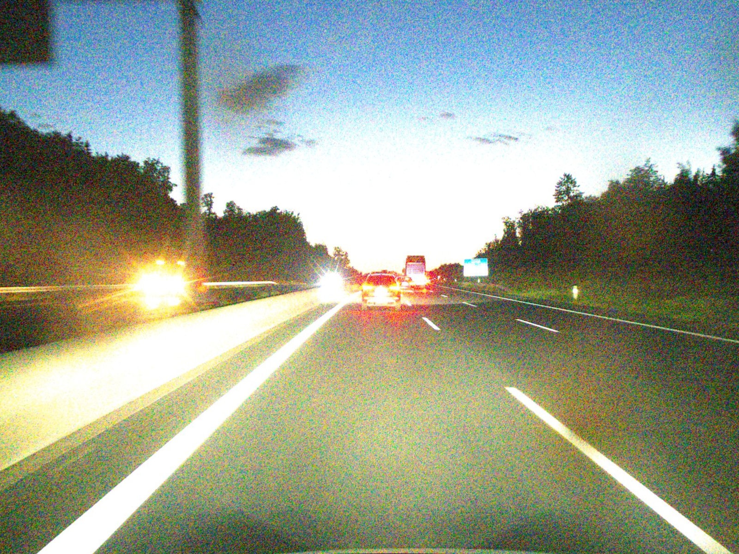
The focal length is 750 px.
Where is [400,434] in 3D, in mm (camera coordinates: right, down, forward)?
(310, 1488, 7388)

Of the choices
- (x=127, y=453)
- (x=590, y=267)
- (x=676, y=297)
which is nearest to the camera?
(x=127, y=453)

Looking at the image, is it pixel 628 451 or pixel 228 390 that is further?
pixel 228 390

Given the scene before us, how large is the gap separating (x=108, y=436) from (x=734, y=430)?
626cm

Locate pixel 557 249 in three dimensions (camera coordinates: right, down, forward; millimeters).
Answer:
(19978, -2710, 78677)

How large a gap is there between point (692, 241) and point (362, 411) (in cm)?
3678

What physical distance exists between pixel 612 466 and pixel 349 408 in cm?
343

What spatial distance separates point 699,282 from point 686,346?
23.0 metres

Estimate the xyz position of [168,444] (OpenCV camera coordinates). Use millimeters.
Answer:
(-1812, 1442, 6792)

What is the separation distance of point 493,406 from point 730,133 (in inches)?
2669

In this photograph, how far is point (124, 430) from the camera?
24.2 feet

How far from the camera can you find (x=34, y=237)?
68504 millimetres

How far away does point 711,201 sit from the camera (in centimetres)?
4387

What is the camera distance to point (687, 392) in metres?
10.3

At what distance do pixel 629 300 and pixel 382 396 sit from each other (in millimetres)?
33584

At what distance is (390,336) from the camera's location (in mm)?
19146

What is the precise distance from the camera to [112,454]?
20.9 ft

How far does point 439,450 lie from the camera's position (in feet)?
22.0

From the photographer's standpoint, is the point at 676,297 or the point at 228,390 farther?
the point at 676,297

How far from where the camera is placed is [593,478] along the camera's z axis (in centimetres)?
588

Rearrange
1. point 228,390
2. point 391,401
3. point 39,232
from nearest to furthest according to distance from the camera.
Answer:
point 391,401 → point 228,390 → point 39,232

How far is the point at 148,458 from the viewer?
6.29 m

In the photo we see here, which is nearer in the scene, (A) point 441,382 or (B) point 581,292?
(A) point 441,382
